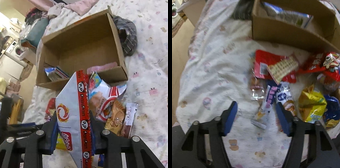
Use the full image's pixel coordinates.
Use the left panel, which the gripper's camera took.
> Tell me the distance from the camera to the grey striped cloth at (127, 38). Answer in a sentence.
The distance from the camera to the grey striped cloth at (127, 38) is 25.8 centimeters.
> Determine the distance from the grey striped cloth at (127, 38) to the cardboard box at (116, 75). Answer in a sentence.
Going straight from the grey striped cloth at (127, 38) to the cardboard box at (116, 75) covers 13.4 centimeters.
> What is the distance between the camera and the cardboard box at (116, 75)? Answer in a sentence.
Measured from the camera, the cardboard box at (116, 75) is 22.4 centimeters away.
> Is it the case that the red strip at (84, 134) lies farther from the camera than the point at (110, 122)?
No
> Compare the depth of the point at (34, 36) and the point at (10, 64). Which is farther? Answer in a sentence.
Of the point at (34, 36) and the point at (10, 64), the one farther from the camera is the point at (10, 64).
> Distance of the point at (99, 75) from camera < 42 centimeters?
Yes
> Camera-to-point at (138, 87) range? Answer in a sentence.
In this image, the depth of the point at (138, 87) is roughly 22.0 centimeters.
> How far into the scene is the point at (36, 37), counting from the camera? Answer in a sentence.
The point at (36, 37) appears at a camera distance of 60.9 centimeters.
